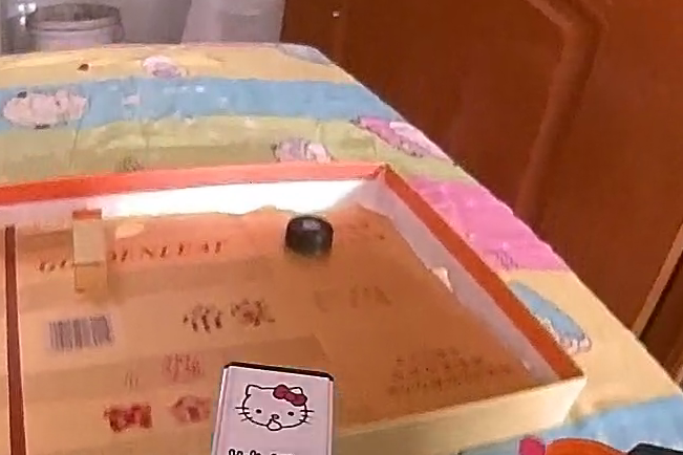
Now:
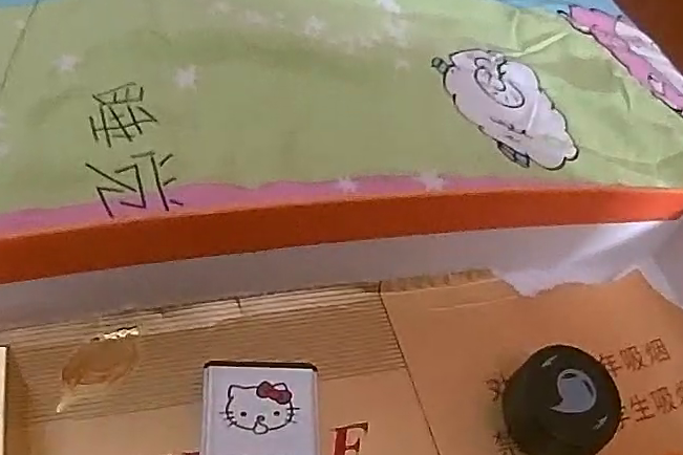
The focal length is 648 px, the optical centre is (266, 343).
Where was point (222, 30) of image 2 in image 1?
[170, 139]
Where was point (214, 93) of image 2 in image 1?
[167, 160]
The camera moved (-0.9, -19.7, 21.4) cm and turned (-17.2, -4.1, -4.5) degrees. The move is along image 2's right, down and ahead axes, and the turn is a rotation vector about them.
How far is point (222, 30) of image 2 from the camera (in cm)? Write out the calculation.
Same point in image 1: (170, 139)
Lens distortion: too large to triangulate
Depth ~ 22.7 cm
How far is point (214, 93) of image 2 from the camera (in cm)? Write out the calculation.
Same point in image 1: (167, 160)
Lens distortion: too large to triangulate
Depth ~ 20.5 cm
